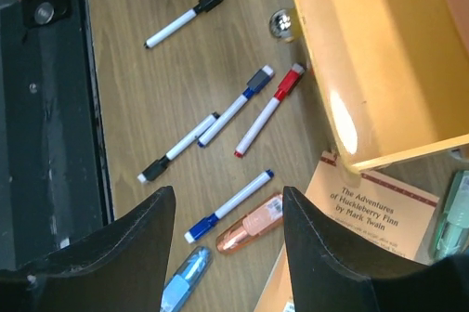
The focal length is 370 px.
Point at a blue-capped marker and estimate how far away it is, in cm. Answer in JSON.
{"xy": [207, 224], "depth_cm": 36.9}
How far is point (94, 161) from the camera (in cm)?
43.1
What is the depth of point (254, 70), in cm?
39.5
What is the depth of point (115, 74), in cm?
44.1
